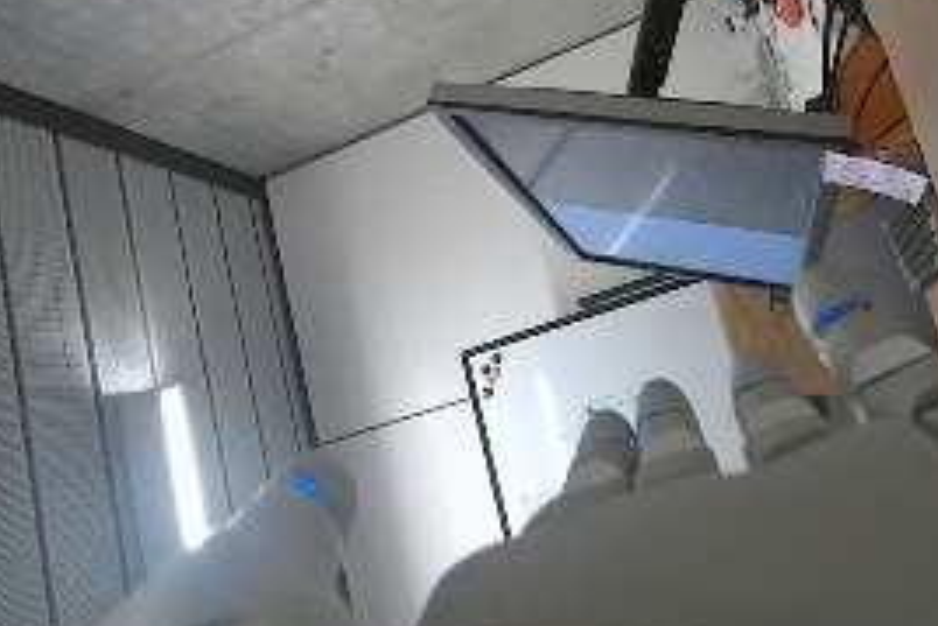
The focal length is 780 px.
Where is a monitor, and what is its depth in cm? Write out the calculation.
Location: (673, 187)
Edge pixels: (483, 166), (831, 204)
Size in pixels = √((831 − 483)² + (204 − 166)²) = 350 px
Actual size ≈ 35.6 cm
Depth = focal length × actual size ÷ size in pixels = 780 × 35.6 ÷ 350 = 79.3 cm
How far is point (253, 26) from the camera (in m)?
1.852
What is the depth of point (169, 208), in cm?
220.7
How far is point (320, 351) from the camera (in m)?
2.574
